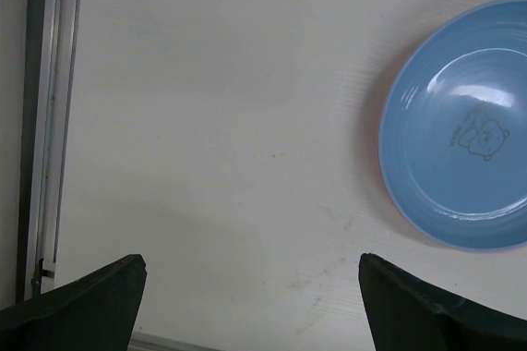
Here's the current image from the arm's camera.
Question: Looking down the gripper's axis, how far ahead of the tips is the blue plate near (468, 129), in cm? Digits only.
Answer: 17.4

Question: What's the left-right separation from the fingertips to the blue plate, in cm?
Answer: 18.4 to the right

